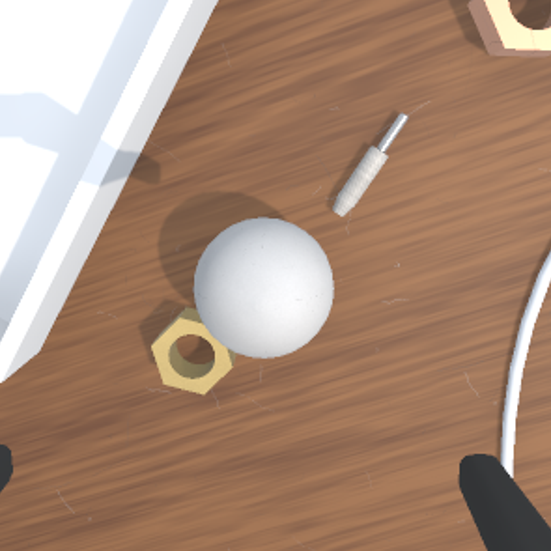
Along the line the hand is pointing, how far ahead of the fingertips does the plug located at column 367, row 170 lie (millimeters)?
158 millimeters
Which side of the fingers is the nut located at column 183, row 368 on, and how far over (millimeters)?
39 millimeters to the left
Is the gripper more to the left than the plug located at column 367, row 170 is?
yes
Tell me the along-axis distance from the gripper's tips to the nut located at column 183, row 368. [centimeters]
15.7 centimeters
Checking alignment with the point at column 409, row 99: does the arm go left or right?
right
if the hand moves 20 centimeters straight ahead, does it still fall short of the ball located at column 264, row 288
no
